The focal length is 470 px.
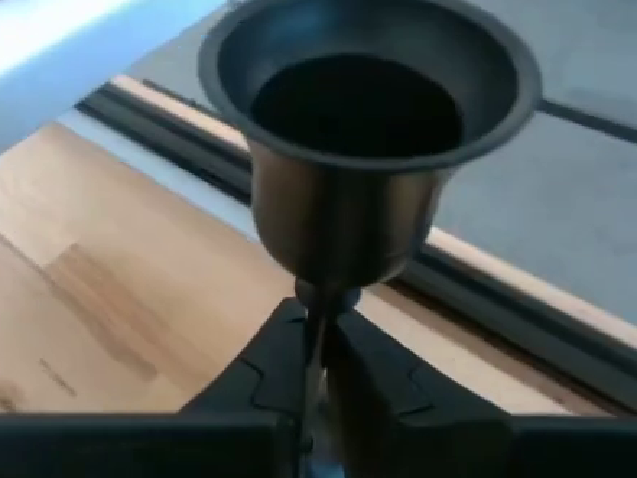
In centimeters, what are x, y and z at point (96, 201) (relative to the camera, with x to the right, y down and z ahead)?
(-12.8, -2.2, 26.0)

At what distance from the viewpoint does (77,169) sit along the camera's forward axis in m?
0.28

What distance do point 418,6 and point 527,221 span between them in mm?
1369

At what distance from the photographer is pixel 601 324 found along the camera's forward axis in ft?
0.66

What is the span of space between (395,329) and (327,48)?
15.1cm

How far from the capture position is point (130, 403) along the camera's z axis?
193 millimetres

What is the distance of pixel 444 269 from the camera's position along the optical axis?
0.710ft

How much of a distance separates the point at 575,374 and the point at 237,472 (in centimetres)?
19.8

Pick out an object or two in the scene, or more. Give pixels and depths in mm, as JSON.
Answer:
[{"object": "black candle stick holder", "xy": [369, 100], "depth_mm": 93}, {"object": "top cup", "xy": [345, 194], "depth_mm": 68}, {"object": "black frame rail", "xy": [501, 302], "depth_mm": 207}]

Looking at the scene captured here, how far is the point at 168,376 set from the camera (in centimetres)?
20.1

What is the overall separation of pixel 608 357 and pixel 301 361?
0.17 metres

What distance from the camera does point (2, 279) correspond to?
22.7 cm

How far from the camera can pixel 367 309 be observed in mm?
221

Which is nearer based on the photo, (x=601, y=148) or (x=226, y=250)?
(x=226, y=250)

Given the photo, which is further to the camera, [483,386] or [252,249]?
[252,249]

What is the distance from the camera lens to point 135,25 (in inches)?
3.64

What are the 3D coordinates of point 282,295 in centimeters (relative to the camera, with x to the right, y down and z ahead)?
(-1.8, 2.7, 22.5)

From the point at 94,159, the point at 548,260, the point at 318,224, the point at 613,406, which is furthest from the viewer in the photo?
the point at 548,260
